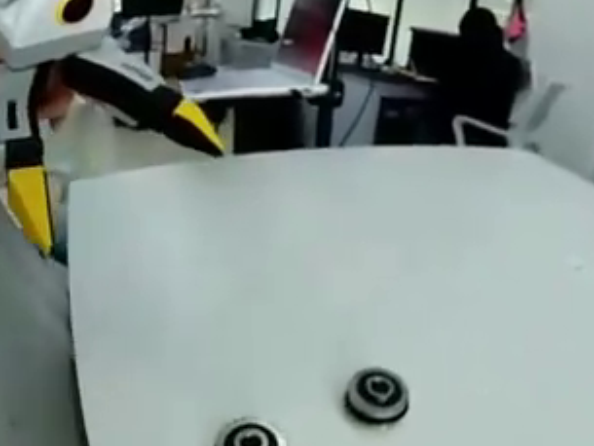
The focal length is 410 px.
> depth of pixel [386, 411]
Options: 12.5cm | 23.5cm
23.5cm
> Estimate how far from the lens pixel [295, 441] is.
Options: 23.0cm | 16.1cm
23.0cm
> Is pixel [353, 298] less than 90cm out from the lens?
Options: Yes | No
Yes
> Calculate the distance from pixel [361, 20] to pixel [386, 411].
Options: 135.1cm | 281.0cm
281.0cm
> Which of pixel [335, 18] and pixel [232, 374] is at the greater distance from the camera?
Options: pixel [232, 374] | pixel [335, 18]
pixel [335, 18]
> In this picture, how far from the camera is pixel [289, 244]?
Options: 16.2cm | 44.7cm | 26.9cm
44.7cm
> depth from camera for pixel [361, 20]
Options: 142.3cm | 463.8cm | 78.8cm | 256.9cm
256.9cm
